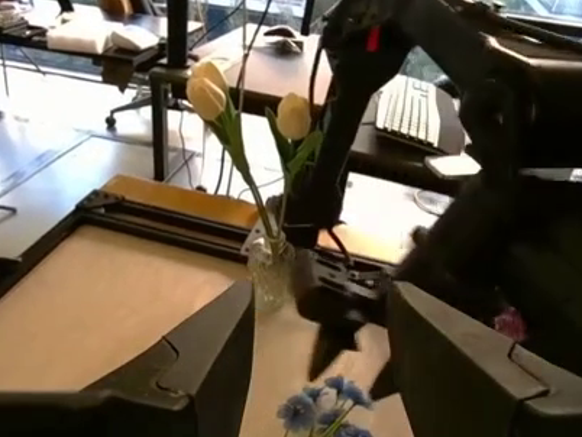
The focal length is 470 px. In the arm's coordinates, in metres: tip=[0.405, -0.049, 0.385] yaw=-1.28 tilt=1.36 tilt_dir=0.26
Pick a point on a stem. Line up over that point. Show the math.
Stem: pixel (287, 430)
Spot straight below the gripper: below the image
Offset right in the image ≈ 0.057 m
Offset up in the image ≈ 0.218 m
Image right, in the arm's axes = (cos(yaw), sin(yaw)) = (cos(-1.28), sin(-1.28)) = (0.287, -0.958)
Image up, in the arm's axes = (-sin(yaw), cos(yaw)) = (0.958, 0.287)
Move = offset right · image right + offset up · image up = 0.057 · (0.287, -0.958) + 0.218 · (0.958, 0.287) = (0.225, 0.008) m
Target = tip + move = (0.405, -0.049) + (0.225, 0.008) = (0.630, -0.041) m
Length of the move = √(0.225² + 0.008²) = 0.225 m
Lined up before moving (within 0.02 m)? 0.225 ≥ 0.02, so no
